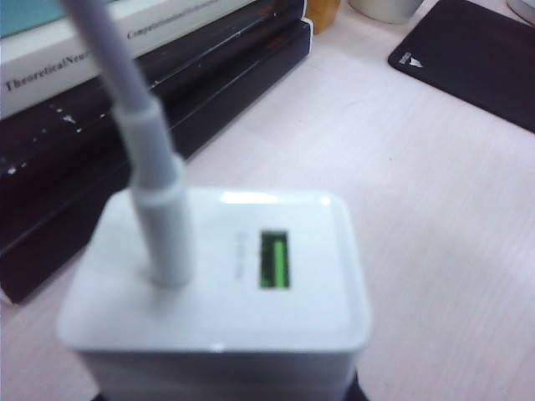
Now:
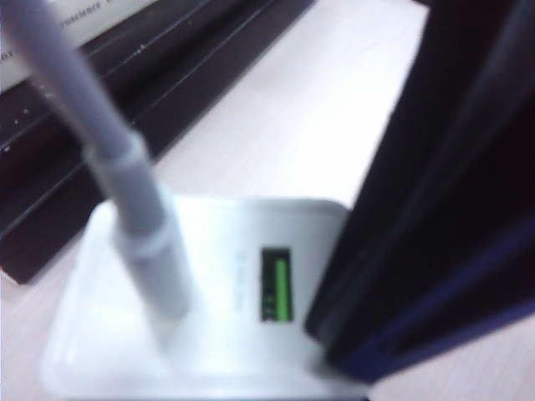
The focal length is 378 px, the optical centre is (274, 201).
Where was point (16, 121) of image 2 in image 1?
[34, 139]
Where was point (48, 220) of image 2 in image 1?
[50, 238]
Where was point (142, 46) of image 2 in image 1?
[156, 82]
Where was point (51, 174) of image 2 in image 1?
[59, 193]
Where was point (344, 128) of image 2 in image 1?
[332, 170]
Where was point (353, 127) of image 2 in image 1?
[340, 170]
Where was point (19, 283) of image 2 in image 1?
[13, 302]
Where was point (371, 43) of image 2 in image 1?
[354, 98]
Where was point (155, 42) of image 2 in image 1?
[167, 80]
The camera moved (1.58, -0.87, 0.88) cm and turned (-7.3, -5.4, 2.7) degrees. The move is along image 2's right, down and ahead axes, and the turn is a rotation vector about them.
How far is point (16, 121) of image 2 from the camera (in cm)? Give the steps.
In image 1: (34, 139)
Lens distortion: small
With the camera's turn undone = (34, 139) rotated by (7.3, 5.4, -2.7) degrees = (72, 103)
Parallax in x = 72 - 16 = 56 px
Pixels from centre = 72 - 274 = -202 px
Depth = (focal length * move right - pixels from centre * move ahead) / parallax = (378 * 1.58 - (-202) * 0.88) / 56 = (597.24 - (-177.76)) / 56 = 775 / 56 = 13.8 cm
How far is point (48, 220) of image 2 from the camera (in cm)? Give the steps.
In image 1: (50, 238)
Lens distortion: small
With the camera's turn undone = (50, 238) rotated by (7.3, 5.4, -2.7) degrees = (98, 198)
Parallax in x = 98 - 48 = 50 px
Pixels from centre = 98 - 274 = -176 px
Depth = (focal length * move right - pixels from centre * move ahead) / parallax = (378 * 1.58 - (-176) * 0.88) / 50 = (597.24 - (-154.88)) / 50 = 752.12 / 50 = 15.0 cm
